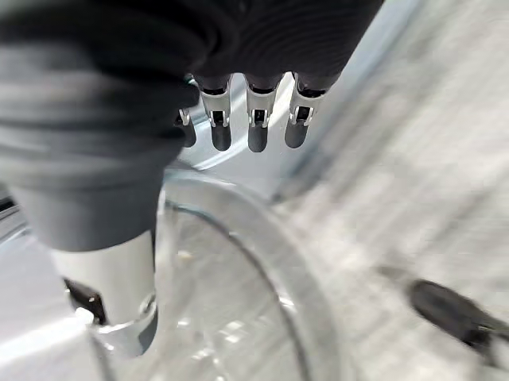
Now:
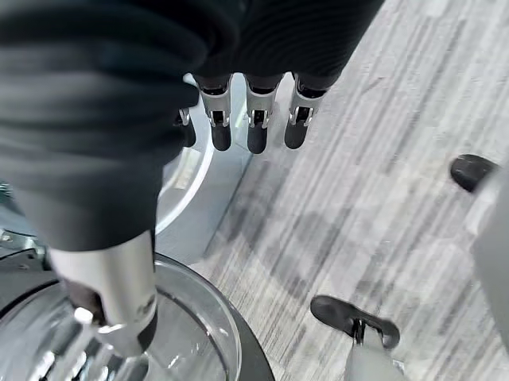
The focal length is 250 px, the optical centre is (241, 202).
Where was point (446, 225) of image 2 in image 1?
out of view
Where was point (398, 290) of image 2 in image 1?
out of view
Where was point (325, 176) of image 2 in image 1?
[483, 111]
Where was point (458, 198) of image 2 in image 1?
out of view
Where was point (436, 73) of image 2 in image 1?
out of view
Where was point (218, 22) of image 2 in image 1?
on the gripper
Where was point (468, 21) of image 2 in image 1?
out of view
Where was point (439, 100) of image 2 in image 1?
out of view
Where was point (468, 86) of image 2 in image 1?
out of view
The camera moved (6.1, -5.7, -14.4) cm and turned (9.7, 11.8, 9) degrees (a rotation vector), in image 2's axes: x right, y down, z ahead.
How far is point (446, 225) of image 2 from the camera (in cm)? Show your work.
Match in image 1: out of view, so can't triangulate
Depth: about 52.0 cm
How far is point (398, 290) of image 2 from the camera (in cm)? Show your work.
Match in image 1: out of view, so can't triangulate
Depth: about 54.6 cm
